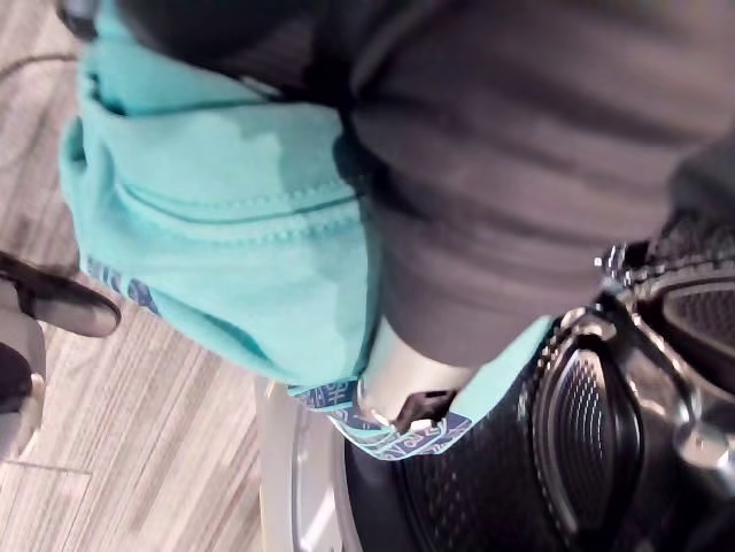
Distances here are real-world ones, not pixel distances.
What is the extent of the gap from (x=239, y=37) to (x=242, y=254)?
0.136ft

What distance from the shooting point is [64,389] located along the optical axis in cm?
54.5

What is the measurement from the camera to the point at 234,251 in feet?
0.258

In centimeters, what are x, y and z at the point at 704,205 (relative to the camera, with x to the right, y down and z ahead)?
(18.1, -4.5, 18.8)

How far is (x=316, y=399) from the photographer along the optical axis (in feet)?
0.346

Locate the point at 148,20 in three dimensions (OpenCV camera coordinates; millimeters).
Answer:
(-40, -47, 60)

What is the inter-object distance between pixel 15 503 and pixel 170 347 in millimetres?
387

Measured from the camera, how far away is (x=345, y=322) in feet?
0.294

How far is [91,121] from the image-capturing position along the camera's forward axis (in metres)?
0.072

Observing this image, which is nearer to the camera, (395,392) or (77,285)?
(395,392)

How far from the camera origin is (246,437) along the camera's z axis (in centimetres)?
68.1

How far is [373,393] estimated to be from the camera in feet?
0.329

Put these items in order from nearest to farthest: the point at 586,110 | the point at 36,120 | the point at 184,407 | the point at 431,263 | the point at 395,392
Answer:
the point at 586,110 → the point at 431,263 → the point at 395,392 → the point at 36,120 → the point at 184,407

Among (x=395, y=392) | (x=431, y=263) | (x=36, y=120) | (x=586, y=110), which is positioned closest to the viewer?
(x=586, y=110)

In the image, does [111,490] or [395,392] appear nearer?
[395,392]

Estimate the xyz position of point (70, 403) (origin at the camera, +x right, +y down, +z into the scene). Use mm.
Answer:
(-489, 185, 555)

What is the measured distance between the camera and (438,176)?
6.1 centimetres

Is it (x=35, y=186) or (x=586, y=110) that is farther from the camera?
(x=35, y=186)

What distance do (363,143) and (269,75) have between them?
0.079 ft

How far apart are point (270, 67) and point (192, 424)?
0.712 m

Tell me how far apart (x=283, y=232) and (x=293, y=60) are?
0.111 feet

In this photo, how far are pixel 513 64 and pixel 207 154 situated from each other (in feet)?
0.197

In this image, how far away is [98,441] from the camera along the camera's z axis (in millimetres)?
590
